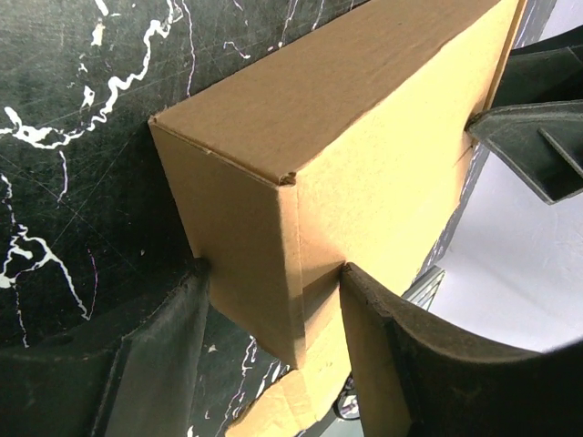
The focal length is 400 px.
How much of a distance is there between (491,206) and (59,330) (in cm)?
70.3

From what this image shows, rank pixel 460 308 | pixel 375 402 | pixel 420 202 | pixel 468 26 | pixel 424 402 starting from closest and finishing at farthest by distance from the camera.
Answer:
1. pixel 424 402
2. pixel 375 402
3. pixel 468 26
4. pixel 420 202
5. pixel 460 308

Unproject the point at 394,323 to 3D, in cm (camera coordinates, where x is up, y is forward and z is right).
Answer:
(-2.3, 8.7, 2.3)

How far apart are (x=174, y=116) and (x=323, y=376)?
127 millimetres

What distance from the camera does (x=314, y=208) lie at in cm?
10.1

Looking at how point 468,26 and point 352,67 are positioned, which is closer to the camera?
point 352,67

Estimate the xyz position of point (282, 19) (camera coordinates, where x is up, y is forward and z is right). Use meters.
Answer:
(0.070, 0.139, -0.003)

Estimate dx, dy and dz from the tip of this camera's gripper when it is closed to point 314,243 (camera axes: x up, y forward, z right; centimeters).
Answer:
(1.2, -3.9, 1.4)

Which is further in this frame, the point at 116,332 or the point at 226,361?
the point at 226,361

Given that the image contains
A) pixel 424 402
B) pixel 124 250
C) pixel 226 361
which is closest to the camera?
pixel 424 402

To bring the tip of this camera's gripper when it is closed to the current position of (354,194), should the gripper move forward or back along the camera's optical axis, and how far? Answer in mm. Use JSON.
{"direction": "back", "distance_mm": 30}

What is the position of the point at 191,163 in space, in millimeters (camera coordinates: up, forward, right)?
(15, 105, -27)

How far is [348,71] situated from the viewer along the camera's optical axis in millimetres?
125

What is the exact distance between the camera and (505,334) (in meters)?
0.716

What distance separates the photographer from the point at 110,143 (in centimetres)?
10.5

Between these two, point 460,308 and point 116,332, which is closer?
point 116,332

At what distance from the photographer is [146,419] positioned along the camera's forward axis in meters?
0.079

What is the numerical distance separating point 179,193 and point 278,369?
195 millimetres

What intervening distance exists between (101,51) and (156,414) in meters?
0.086

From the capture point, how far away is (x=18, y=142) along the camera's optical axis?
0.087 m

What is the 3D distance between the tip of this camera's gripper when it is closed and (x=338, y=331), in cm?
4.1

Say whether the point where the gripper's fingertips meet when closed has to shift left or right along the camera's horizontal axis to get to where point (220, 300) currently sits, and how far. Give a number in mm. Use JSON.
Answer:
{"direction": "left", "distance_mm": 20}

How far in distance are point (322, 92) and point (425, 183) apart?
0.089 meters

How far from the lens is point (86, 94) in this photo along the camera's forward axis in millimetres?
95

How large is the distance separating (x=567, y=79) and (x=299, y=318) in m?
0.230

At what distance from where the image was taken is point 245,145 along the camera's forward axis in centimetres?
9.8

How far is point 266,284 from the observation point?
115 mm
